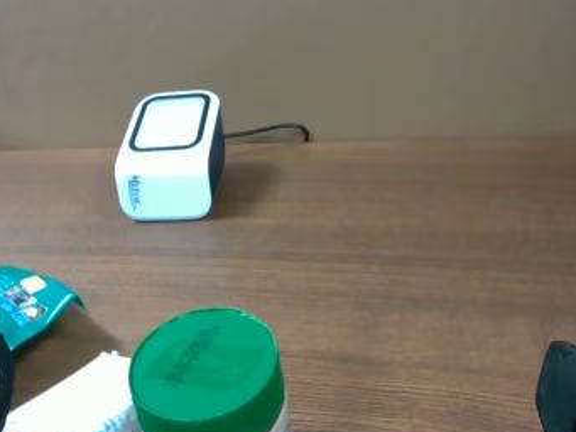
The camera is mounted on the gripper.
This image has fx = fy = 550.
Operator: Robot, how far are your fingertips from the green-lidded jar in centimetres? Roughly is fine. Use a full sentence.
Robot: The distance from the fingertips to the green-lidded jar is 14 centimeters.
Operator: For the next grasp on the packet at x=12, y=301, shift left or shift right? Use a full sentence.
Robot: To center on the packet at x=12, y=301, the arm must translate left.
Operator: What is the forward (approach-axis) distance from the jaw tips to the white barcode scanner in centimetres? Roughly is fine. Use a full sentence.
Robot: In the gripper's forward direction, the gap from the tips to the white barcode scanner measures 38 centimeters.
Operator: Along the approach direction, how far must the gripper still advance to reach the packet at x=12, y=301 in centimetres? Roughly is fine. Use a full sentence.
Robot: Only counting the approach direction, the packet at x=12, y=301 is forward of the fingertip plane by 22 centimeters.
Operator: So is the white barcode scanner left of the fingers, or right of them? Use a full sentence.
Robot: Relative to my fingers, the white barcode scanner is on my left.
